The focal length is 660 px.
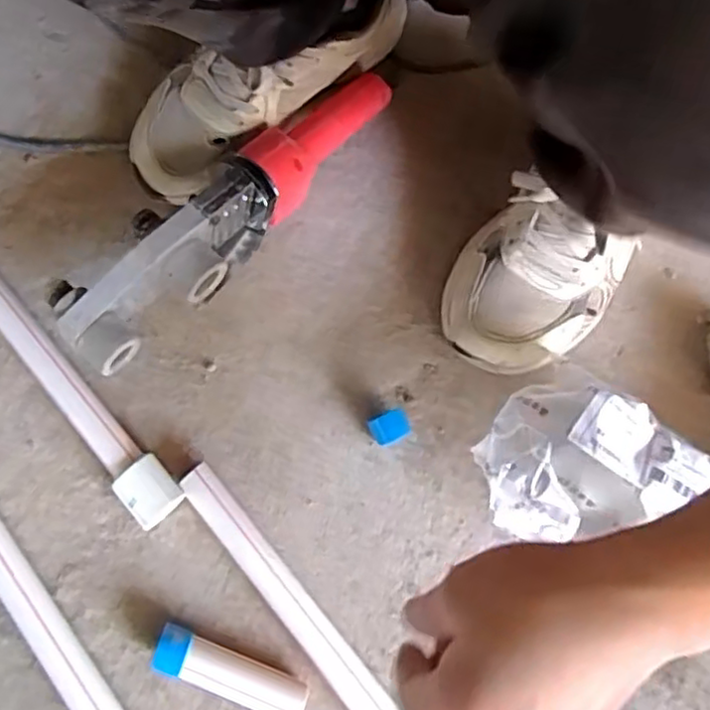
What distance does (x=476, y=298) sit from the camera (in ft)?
1.694

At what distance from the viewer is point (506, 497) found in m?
0.441

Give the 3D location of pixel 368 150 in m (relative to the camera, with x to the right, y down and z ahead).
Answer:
(0.010, -0.190, 0.587)

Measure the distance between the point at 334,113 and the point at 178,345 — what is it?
22.9 centimetres

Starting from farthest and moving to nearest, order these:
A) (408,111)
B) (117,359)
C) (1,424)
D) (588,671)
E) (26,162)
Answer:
(408,111)
(26,162)
(1,424)
(117,359)
(588,671)

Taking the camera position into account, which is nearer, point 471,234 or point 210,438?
point 210,438

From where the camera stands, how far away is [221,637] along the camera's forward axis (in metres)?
0.478

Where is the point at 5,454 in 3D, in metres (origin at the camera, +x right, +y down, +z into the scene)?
(-0.261, 0.071, 0.474)

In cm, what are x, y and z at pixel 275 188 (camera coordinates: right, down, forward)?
(-6.2, -12.9, 48.2)

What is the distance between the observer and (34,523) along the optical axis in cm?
46.6

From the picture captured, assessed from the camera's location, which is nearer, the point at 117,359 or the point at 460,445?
the point at 117,359

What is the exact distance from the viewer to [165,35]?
23.19 inches

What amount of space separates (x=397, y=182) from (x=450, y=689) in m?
0.399

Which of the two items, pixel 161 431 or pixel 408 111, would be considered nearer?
pixel 161 431

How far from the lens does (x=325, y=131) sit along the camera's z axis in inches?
20.53

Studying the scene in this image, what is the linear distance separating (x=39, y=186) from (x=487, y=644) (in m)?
0.471

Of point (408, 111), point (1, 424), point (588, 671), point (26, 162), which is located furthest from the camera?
point (408, 111)

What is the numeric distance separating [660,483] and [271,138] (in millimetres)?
353

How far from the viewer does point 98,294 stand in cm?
41.7

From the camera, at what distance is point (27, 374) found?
49.0cm

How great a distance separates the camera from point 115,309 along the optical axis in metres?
0.430

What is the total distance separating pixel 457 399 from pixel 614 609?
25.5 cm

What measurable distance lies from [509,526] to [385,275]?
0.218 metres
